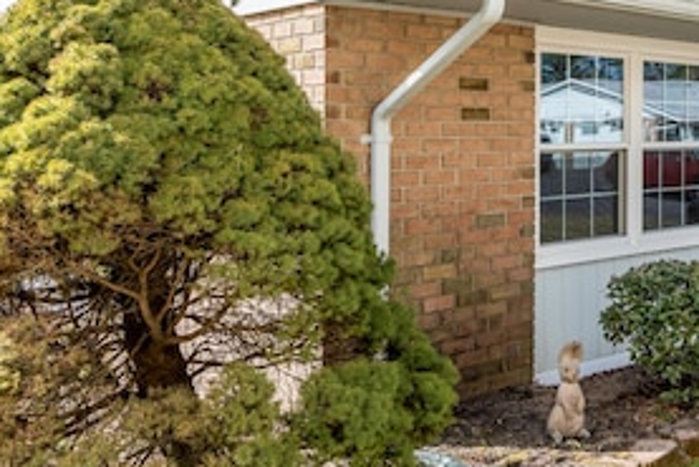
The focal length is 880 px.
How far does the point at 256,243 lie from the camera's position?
9.73 ft

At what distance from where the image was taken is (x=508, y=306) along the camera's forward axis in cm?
533

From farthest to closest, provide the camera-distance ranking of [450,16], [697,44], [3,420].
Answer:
[697,44], [450,16], [3,420]

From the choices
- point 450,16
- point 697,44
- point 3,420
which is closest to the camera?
point 3,420

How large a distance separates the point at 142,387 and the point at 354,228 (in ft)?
3.07

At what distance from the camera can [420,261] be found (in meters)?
4.90

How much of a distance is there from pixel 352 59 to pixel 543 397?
231 cm

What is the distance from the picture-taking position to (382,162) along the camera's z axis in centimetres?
457

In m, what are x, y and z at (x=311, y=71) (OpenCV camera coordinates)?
(-0.18, -0.83, 4.53)

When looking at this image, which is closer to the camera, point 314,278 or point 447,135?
point 314,278

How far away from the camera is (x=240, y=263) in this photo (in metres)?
2.99

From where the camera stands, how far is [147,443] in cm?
300

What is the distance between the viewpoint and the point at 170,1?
10.7 ft

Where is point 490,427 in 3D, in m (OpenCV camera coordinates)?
(0.77, 1.04, 4.73)

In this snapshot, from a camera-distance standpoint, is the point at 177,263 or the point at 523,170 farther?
the point at 523,170

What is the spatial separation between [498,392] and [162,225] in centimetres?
294

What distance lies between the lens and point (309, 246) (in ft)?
10.1

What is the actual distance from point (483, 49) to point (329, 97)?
1.14 m

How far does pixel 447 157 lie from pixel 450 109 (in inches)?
10.9

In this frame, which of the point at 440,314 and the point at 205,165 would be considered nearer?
the point at 205,165

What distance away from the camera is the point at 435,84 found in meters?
4.90

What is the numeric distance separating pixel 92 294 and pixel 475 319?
2528 millimetres

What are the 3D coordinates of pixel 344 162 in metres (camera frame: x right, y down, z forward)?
(-0.01, -0.27, 3.39)
